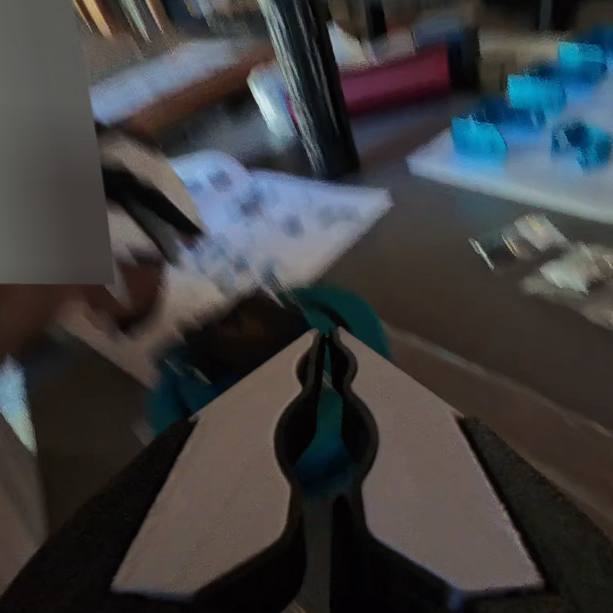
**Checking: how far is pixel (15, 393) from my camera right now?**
around 16.4 in

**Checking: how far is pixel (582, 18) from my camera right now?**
around 119.5 in

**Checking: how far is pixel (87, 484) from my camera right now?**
around 11.8 in

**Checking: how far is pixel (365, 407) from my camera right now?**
around 3.8 in

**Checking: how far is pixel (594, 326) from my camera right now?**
around 10.4 in

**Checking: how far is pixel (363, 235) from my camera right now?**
around 16.9 in

